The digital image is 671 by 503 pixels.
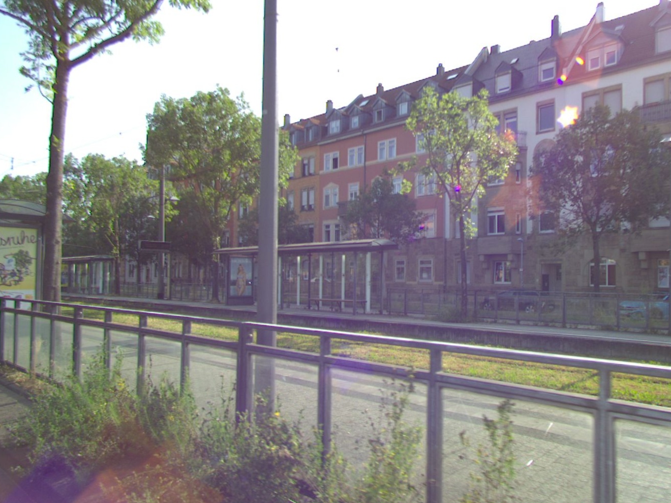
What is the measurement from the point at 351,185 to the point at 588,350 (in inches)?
1534

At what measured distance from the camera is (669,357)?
9.24 metres

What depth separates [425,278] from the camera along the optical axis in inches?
1641

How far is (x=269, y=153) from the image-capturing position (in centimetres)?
335

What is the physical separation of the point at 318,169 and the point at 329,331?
125ft

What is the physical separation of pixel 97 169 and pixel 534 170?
25.0 meters

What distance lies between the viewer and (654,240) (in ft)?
93.2

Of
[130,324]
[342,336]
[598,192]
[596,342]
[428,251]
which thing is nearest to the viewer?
[596,342]

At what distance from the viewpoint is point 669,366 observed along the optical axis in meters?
8.87

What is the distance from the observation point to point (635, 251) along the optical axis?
1165 inches

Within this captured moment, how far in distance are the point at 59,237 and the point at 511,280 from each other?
38.0 metres

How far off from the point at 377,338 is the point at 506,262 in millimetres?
25981

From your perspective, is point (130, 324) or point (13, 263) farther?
point (130, 324)

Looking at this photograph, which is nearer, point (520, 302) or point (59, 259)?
point (59, 259)

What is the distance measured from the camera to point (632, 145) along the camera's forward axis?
20909 millimetres

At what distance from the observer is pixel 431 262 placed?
4099 cm

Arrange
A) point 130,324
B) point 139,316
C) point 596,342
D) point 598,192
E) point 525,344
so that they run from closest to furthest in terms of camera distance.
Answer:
point 596,342 → point 525,344 → point 130,324 → point 139,316 → point 598,192

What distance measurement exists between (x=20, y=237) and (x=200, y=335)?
5.08 meters

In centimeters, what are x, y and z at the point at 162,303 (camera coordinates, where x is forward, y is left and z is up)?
(2704, 888, -263)

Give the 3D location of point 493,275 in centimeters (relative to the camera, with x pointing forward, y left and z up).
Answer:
(3710, -1183, -173)

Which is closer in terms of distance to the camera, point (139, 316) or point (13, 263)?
point (13, 263)

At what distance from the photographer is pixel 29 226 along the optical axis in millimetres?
10870

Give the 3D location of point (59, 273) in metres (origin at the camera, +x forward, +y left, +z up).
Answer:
(7.51, 3.88, -0.31)
